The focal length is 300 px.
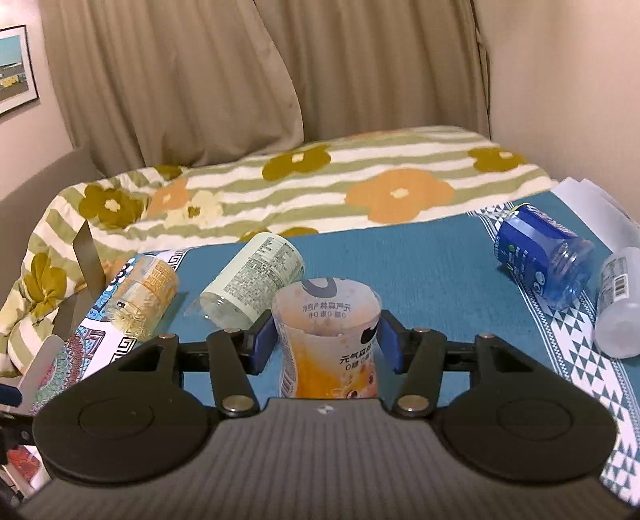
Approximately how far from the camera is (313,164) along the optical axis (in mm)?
1010

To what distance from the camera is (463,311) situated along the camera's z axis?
0.228 meters

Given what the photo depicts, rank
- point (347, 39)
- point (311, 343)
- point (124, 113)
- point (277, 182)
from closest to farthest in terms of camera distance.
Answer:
point (311, 343) < point (277, 182) < point (347, 39) < point (124, 113)

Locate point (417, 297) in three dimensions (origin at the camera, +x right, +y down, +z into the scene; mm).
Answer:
(82, 42, 253)

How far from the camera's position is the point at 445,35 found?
1012mm

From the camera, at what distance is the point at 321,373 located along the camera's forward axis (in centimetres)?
11.5

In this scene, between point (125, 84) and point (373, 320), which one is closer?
point (373, 320)

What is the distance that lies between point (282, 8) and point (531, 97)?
1.060 meters

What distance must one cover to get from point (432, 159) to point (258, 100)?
0.798m

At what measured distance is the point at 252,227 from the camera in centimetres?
81.3

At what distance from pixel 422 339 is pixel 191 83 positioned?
1.485m

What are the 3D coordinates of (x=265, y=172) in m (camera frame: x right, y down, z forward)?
(-0.219, -0.288, 1.065)

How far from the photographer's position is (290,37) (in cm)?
104.4

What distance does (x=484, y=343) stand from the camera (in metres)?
0.081

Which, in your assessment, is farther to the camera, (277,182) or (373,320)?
(277,182)

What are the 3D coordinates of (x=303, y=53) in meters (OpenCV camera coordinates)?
(-0.096, -0.871, 1.114)

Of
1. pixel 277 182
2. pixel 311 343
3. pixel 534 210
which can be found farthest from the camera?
pixel 277 182

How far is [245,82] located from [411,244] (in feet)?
3.908

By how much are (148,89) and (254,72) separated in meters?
0.586

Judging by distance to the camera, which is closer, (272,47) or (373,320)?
(373,320)

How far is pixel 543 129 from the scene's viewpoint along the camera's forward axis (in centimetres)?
77.9

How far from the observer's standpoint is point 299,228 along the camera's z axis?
29.43 inches

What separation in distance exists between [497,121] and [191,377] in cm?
142.5
